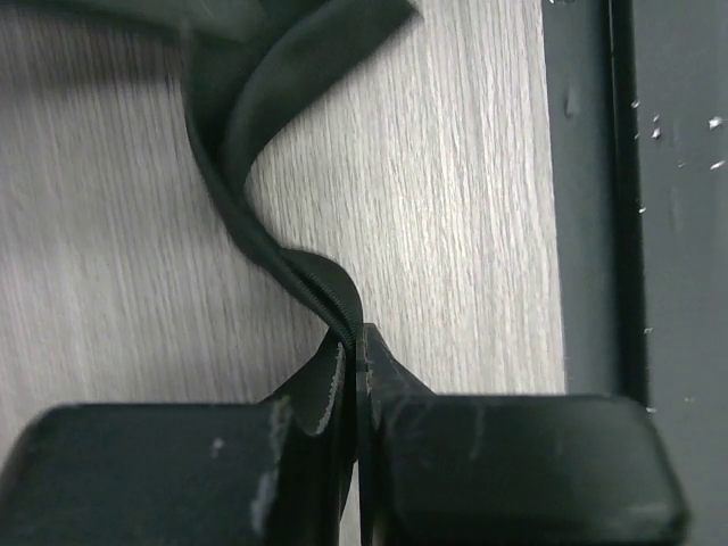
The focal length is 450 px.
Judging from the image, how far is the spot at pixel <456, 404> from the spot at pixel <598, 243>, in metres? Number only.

0.184

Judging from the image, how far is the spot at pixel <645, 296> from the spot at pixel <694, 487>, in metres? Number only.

0.193

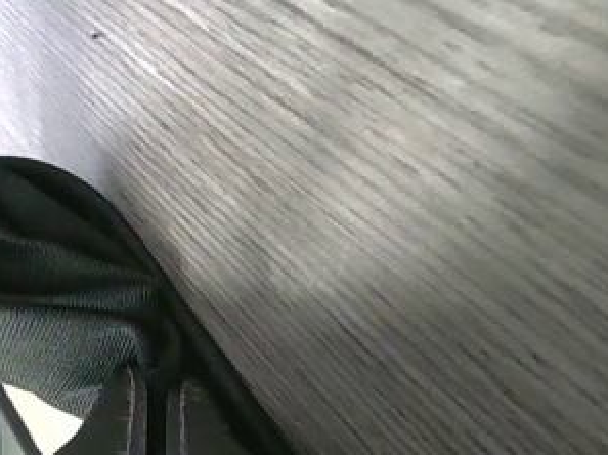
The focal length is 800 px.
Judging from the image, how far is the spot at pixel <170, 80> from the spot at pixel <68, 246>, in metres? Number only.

0.045

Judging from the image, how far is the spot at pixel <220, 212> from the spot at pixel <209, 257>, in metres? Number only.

0.012

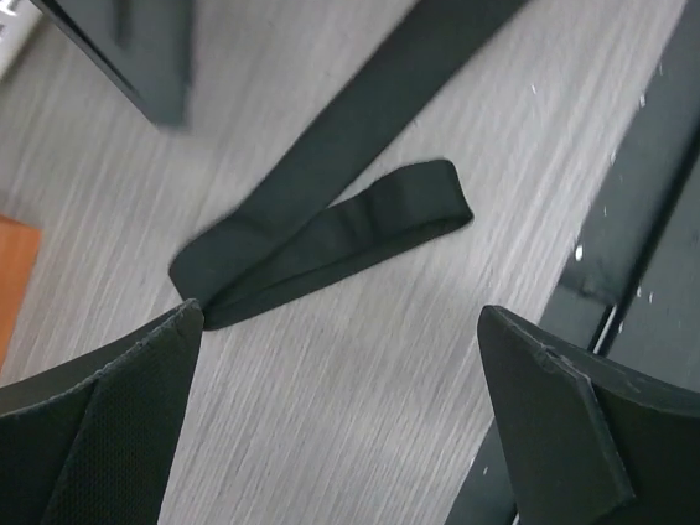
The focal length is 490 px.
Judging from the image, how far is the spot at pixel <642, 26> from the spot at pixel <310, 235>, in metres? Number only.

0.230

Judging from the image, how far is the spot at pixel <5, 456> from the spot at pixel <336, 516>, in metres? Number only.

0.276

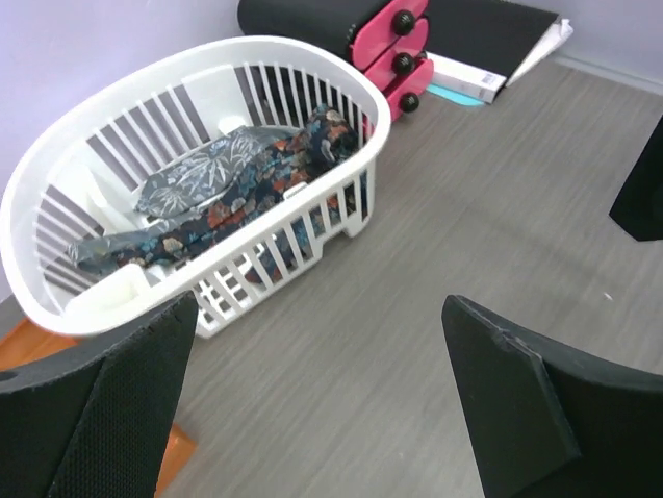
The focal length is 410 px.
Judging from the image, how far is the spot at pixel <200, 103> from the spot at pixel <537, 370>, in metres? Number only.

0.598

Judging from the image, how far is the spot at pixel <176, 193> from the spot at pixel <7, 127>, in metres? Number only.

0.203

